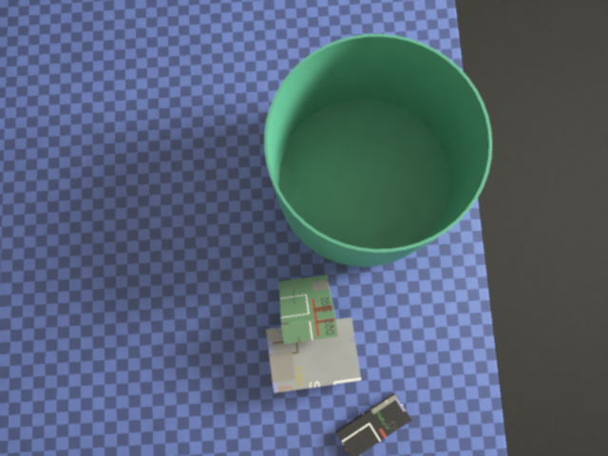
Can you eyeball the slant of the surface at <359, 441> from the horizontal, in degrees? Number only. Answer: 0
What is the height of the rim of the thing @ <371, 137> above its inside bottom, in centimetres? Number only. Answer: 14.4
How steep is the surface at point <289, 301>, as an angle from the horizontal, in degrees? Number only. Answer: 54
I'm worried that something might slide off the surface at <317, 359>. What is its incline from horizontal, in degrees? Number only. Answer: 0
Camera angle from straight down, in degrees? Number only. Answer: 10
